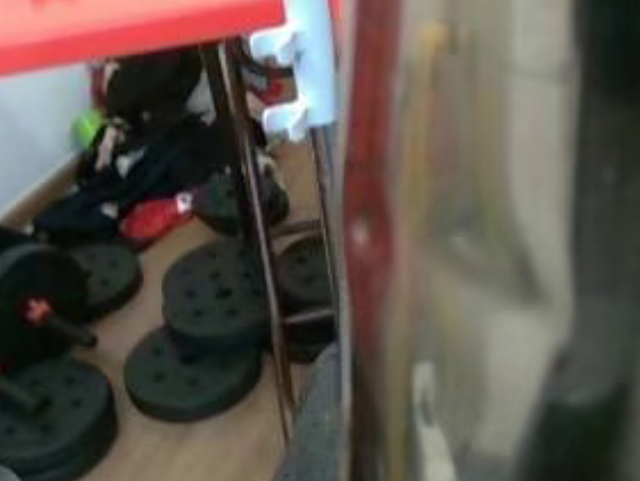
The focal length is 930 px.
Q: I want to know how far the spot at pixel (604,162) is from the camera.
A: 6.9 cm
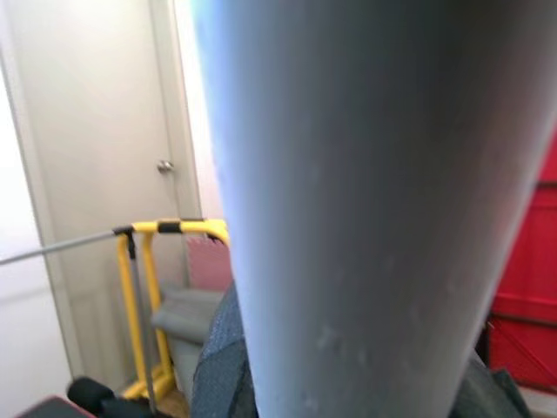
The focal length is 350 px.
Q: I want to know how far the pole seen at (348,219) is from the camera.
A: 6.5 cm
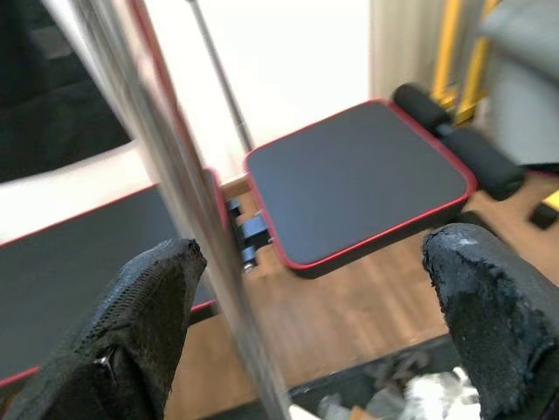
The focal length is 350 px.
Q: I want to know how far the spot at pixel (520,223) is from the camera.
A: 92.0 cm
